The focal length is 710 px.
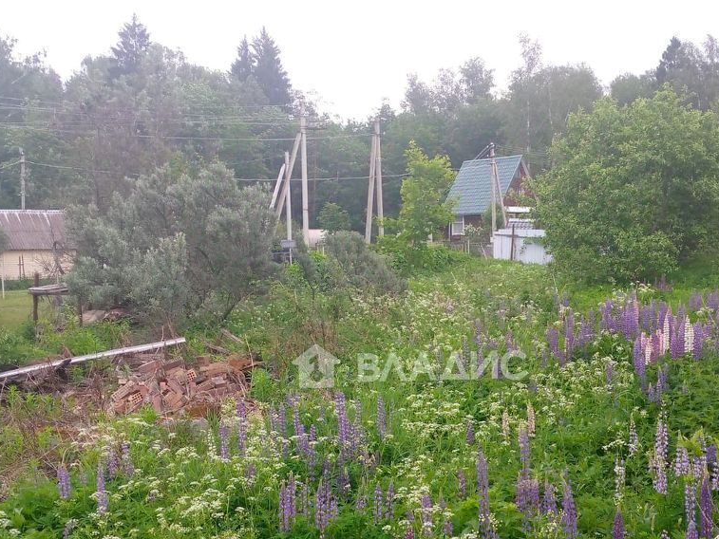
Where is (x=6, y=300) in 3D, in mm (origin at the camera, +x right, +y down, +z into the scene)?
(-11233, 981, 23411)

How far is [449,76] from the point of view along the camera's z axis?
56.8 meters

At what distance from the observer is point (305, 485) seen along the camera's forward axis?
15.9 feet

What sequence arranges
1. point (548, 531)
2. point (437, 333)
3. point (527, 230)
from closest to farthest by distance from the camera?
point (548, 531) → point (437, 333) → point (527, 230)

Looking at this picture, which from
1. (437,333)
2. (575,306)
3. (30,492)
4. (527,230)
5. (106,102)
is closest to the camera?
(30,492)

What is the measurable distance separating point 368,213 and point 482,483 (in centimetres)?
2120

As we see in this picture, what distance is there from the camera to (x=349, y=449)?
5.54m

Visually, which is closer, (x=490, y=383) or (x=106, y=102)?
(x=490, y=383)

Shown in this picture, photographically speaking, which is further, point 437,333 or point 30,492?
point 437,333

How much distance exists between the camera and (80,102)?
3094 centimetres

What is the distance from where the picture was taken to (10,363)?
1086 cm

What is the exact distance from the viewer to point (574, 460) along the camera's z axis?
5391mm

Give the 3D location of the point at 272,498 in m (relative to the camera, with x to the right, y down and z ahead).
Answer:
(-0.60, 1.58, 4.95)

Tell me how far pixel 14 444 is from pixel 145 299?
582 cm

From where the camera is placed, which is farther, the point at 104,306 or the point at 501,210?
the point at 501,210

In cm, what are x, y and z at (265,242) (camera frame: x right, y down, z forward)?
(-186, -54, 1430)

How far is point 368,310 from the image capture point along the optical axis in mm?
11507

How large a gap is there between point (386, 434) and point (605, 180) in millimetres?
10670

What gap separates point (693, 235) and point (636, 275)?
5.75 ft

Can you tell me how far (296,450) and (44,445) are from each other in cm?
259

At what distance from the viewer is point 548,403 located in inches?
247

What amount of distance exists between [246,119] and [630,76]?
24.3m

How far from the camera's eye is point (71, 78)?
49360 millimetres
